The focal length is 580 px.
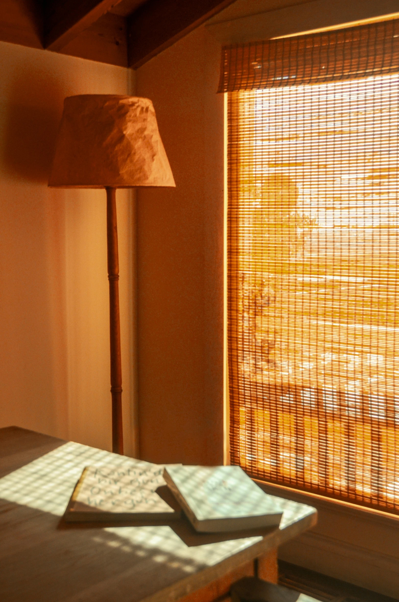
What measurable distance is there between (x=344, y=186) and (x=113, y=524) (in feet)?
4.96

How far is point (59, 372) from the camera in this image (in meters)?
2.47

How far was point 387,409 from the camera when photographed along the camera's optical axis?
2.09 meters

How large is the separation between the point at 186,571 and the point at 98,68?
2.26m

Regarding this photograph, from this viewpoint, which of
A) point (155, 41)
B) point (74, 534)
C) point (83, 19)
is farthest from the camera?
point (155, 41)

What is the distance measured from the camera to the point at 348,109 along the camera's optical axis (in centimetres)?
210

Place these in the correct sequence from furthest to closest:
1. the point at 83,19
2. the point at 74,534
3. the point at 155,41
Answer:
the point at 155,41, the point at 83,19, the point at 74,534

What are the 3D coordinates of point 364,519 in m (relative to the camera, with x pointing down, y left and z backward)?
(0.83, -0.63, -2.19)

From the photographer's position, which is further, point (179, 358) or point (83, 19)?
point (179, 358)

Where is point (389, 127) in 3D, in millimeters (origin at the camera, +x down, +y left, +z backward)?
(-609, -666, -2018)

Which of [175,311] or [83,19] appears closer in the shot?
[83,19]

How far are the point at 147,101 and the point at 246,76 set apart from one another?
430 mm

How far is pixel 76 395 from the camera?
8.38 ft

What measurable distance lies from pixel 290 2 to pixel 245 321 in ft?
4.12

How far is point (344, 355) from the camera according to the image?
218cm

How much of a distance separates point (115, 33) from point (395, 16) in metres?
1.25

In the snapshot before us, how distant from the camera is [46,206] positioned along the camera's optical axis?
7.82ft

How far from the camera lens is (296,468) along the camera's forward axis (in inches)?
91.6

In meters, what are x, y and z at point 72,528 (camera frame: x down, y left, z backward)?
(0.43, 0.24, -1.10)

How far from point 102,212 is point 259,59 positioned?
948mm

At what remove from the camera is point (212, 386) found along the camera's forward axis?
2.53 m

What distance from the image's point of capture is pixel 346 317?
2.17 metres

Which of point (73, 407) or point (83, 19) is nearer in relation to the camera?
point (83, 19)
